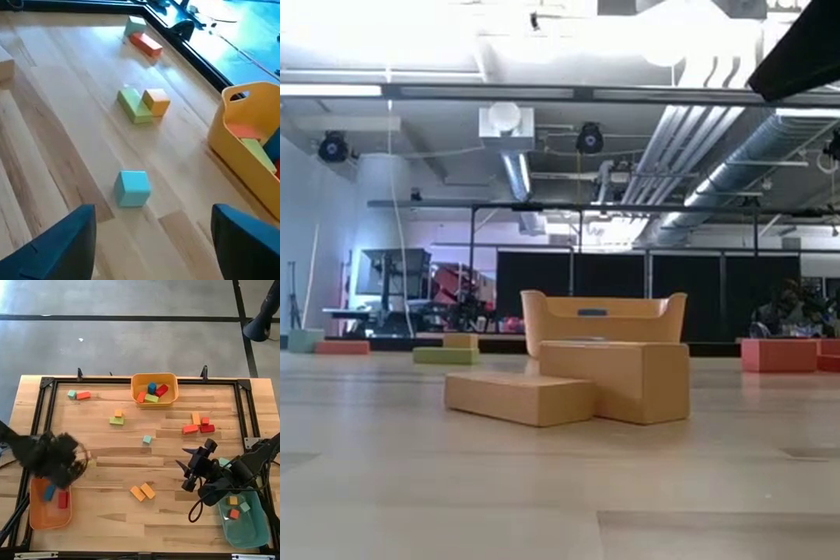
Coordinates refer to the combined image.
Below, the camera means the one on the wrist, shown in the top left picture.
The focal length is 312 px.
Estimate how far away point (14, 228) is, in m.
0.29
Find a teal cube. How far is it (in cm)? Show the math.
Position in the image: (132, 187)
Edges: (133, 170), (133, 207)
Apparent span = 207 - 170 = 37 px
Actual span ≈ 4.1 cm
Depth = focal length · actual span / apparent span = 312 · 4.1 / 37 = 34.6 cm
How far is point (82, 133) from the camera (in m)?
0.40
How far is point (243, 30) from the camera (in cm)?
316.0
